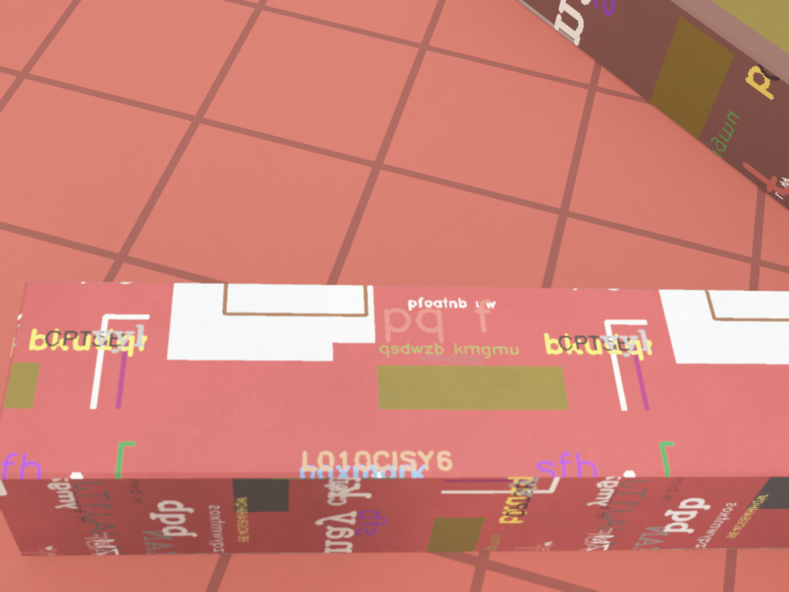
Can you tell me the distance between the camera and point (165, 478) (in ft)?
0.662

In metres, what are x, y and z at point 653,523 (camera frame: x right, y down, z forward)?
(0.054, 0.047, 0.227)

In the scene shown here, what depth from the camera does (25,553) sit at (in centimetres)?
22.5

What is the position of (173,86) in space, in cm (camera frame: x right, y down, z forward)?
(-6.3, -6.0, 31.4)

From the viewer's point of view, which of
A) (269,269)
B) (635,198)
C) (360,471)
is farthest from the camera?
(635,198)

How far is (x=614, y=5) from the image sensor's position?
31.7 centimetres

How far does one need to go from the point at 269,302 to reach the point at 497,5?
164 mm

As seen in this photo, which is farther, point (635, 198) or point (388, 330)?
point (635, 198)

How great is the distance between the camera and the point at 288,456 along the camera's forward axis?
20.6 cm

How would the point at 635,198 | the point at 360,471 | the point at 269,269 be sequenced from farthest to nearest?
1. the point at 635,198
2. the point at 269,269
3. the point at 360,471

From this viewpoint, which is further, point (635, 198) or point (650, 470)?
point (635, 198)

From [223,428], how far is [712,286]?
142 mm

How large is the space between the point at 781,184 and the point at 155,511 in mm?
191

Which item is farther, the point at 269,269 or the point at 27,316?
the point at 269,269

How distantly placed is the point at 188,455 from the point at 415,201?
11.5 cm

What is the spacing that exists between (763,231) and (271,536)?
0.528 ft

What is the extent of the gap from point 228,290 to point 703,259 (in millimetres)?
133

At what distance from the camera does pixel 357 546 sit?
0.754ft

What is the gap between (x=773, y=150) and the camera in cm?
29.7

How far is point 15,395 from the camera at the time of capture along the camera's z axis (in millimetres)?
208

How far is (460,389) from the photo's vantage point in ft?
0.714

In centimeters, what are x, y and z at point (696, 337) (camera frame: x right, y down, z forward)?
(6.4, 0.9, 23.0)

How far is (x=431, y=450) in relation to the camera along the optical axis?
0.209 metres
